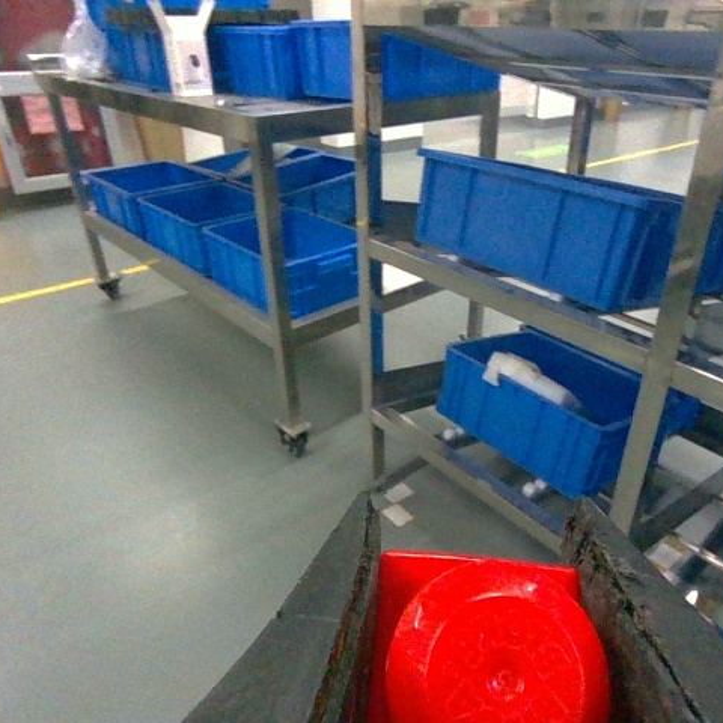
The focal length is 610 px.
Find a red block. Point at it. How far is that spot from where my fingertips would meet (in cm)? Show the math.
Where the fingertips would meet: pixel (468, 512), depth ≈ 10.1 cm
Red block: pixel (487, 648), depth ≈ 7.2 cm
Forward = object depth - fingertip depth = 7.2 - 10.1 = -2.9 cm
Right of the fingertips ≈ 0.0 cm
Down from the fingertips ≈ 1.0 cm
Total distance = √(forward² + right² + down²) = √((-2.9)² + 0.0² + 1.0²) = 3.1 cm
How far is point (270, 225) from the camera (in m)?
1.36
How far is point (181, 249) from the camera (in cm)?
186.6
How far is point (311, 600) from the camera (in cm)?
7.2
